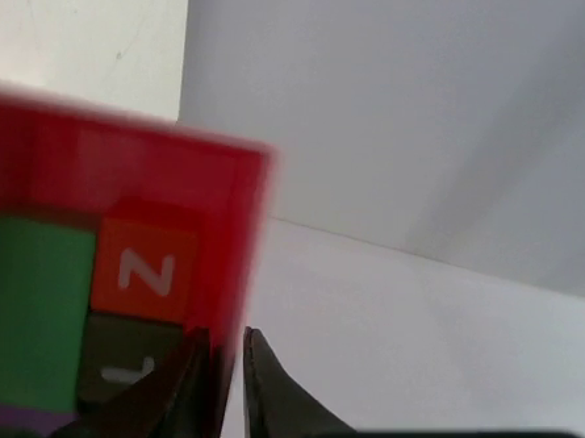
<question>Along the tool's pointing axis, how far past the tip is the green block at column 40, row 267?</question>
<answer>Approx. 0.9 centimeters</answer>
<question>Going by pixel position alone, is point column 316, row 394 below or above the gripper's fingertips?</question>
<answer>Below</answer>
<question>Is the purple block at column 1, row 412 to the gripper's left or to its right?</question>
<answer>Left</answer>
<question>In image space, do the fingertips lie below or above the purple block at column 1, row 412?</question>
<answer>Above</answer>
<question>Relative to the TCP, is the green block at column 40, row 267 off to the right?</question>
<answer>Nope</answer>
